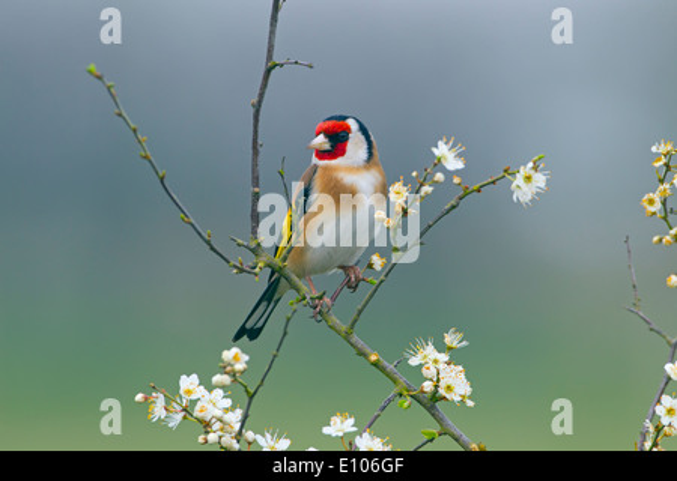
Okay, and how long is the goldfinch at (327,215)? Tell me briefly. -> Probably 12.9cm.
Can I get the width of the goldfinch at (327,215)? Tell me briefly. -> Looks like 4.8cm.
what is distance of the goldfinch at (327,215) to the camera
Tell me briefly. -> Roughly 64.9cm from the viewpoint.
